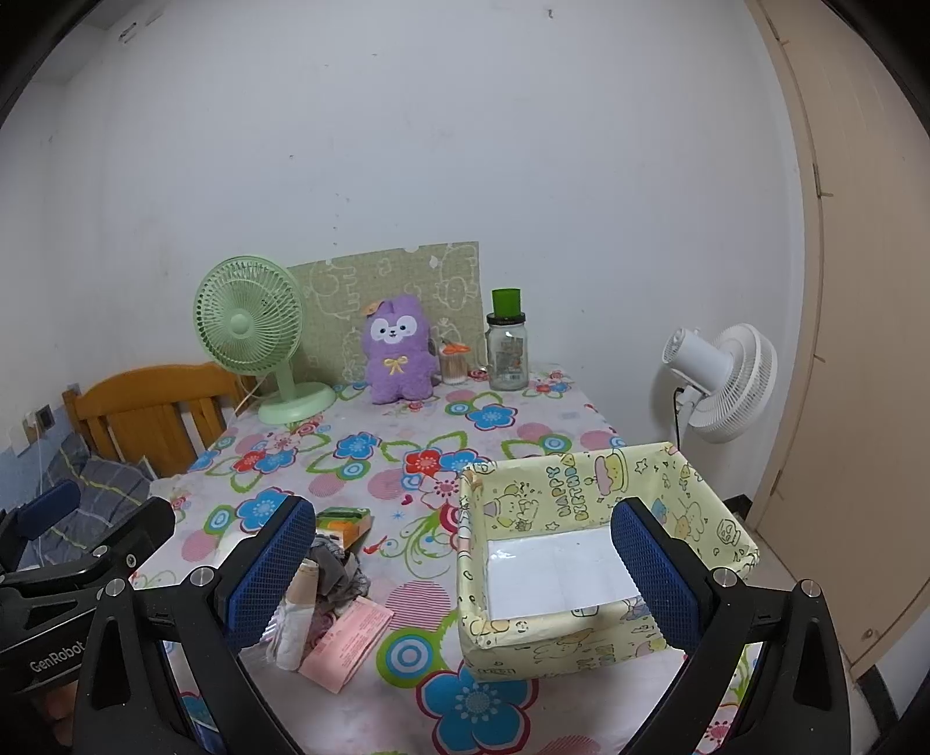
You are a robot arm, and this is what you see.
Operator: Quick one: is the purple plush toy under 2 inches wide? Return a boolean.
Robot: false
Operator: Give the 3D distance separating the white floor fan seen at (728, 373) and the green lid seen at (505, 297). (Unit: inches)
Robot: My estimate is 20.4 inches.
Operator: What depth does the camera see the purple plush toy at in inches?
Robot: I'd estimate 26.1 inches.
